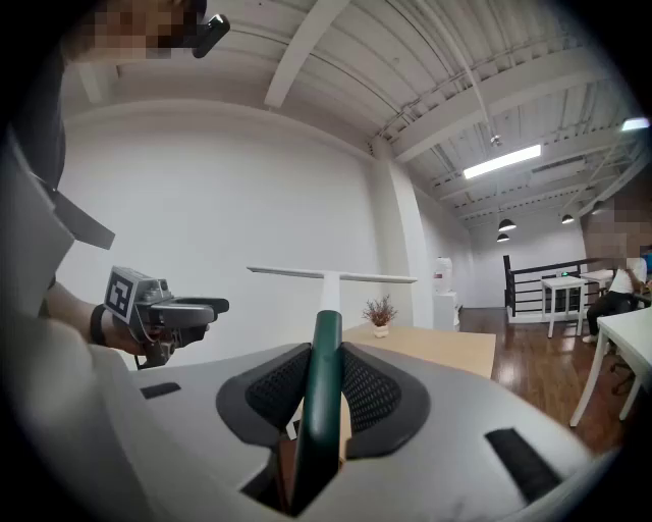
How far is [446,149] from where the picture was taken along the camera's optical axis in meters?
1.732

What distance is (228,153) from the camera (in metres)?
0.854

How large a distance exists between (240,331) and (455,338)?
51.38 inches

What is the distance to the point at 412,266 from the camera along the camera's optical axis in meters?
1.451

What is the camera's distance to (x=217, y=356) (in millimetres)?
694

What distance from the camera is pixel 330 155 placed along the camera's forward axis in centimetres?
138.0

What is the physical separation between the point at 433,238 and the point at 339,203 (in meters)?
2.215

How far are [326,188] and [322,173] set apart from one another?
14.8 cm

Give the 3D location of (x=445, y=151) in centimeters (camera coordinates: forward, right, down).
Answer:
(177.9, 189.4, -174.0)

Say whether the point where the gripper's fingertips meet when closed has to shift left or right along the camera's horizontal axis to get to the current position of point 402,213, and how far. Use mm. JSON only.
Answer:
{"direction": "right", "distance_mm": 814}

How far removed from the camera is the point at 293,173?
1.124 meters

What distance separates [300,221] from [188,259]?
0.760 m

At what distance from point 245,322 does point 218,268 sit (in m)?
0.353

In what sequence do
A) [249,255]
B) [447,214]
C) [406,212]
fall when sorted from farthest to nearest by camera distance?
[447,214], [406,212], [249,255]

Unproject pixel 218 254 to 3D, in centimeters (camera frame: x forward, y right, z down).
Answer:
(78.6, -62.9, -3.5)

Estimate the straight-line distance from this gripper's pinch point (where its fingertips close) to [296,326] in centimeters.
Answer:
99.4

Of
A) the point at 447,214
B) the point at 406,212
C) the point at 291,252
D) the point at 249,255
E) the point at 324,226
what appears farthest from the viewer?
the point at 447,214

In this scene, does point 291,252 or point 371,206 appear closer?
point 291,252

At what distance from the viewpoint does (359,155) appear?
1569mm

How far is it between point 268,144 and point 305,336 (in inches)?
59.70

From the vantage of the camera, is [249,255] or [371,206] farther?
[371,206]

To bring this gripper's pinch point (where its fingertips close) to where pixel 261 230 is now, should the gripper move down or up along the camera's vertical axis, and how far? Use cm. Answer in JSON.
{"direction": "up", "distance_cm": 24.4}

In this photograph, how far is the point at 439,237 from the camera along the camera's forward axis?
2730mm

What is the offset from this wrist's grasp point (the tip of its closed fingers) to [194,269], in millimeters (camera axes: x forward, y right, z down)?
(594, -734, -1)

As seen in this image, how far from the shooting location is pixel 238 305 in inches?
32.07

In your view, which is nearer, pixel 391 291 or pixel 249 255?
pixel 249 255

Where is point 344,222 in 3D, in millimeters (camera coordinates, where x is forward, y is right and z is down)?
(1349, 161, -338)
